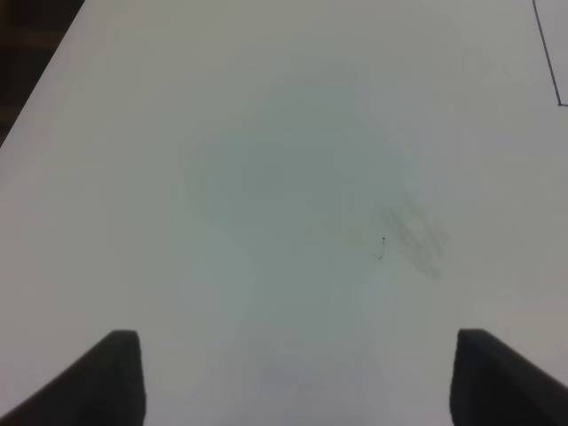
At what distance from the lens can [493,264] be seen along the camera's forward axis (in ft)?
1.299

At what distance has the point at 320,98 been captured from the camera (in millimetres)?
477

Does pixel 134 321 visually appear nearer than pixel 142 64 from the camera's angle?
Yes

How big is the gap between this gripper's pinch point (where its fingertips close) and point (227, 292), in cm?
25.7

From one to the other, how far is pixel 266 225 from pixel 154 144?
0.394ft

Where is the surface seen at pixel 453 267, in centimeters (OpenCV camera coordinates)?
(12.0, 3.7, 39.3)

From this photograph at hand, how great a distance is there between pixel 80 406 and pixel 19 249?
13.17 inches

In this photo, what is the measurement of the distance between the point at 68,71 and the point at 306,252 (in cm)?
27.3

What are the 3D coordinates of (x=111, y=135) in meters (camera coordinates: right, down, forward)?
(-0.146, -0.067, 0.445)

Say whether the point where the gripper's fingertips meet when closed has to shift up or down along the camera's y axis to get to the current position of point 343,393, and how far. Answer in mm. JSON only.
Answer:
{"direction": "down", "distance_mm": 82}

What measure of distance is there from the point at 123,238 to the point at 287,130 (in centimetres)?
16.0

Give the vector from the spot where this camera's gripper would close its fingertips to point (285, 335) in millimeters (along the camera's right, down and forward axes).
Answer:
(-6, 49, 237)

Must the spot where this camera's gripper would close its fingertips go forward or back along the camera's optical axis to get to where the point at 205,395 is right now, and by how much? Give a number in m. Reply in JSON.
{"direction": "forward", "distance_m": 0.215}

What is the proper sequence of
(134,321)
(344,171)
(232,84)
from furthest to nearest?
1. (232,84)
2. (344,171)
3. (134,321)

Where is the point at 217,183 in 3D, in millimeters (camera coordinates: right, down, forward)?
(-56, -26, 424)

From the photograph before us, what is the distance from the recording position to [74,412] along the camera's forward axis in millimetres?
88

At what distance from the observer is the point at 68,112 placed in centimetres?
45.6

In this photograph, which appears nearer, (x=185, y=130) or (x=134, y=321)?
(x=134, y=321)

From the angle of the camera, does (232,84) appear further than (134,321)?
Yes

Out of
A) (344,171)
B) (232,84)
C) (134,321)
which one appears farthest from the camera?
(232,84)

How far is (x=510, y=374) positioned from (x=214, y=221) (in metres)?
0.323

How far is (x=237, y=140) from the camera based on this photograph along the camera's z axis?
44.8cm

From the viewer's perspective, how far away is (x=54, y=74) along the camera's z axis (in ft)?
1.569

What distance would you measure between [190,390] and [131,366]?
0.804 feet

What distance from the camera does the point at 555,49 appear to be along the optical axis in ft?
1.724

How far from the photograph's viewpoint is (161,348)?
11.2cm

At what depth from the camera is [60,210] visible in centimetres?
40.5
